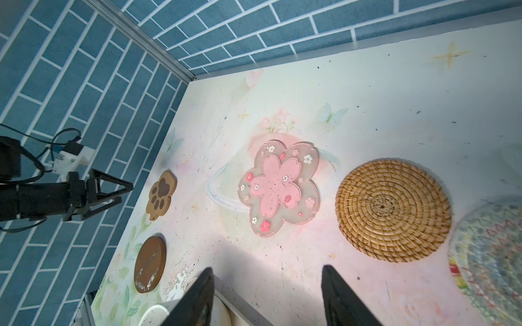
Scanning this image left to right, as in English, would you reach the pale woven round before or after the centre?
After.

Under the convention that brightness falls off with distance from the lens in a depth image, which object shows up more dimly, the pale woven round or the brown disc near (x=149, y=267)?
The brown disc.

I want to add a text label beside the pale woven round on its side away from the gripper. Should it go to the right or left of the pale woven round?
Right.

If I flick the brown disc sideways toward whichever left-or-right border of the image is farthest, does it go left or right?
Right.

Is the brown disc neither right of the centre nor in the exact middle of the photo?
Yes.

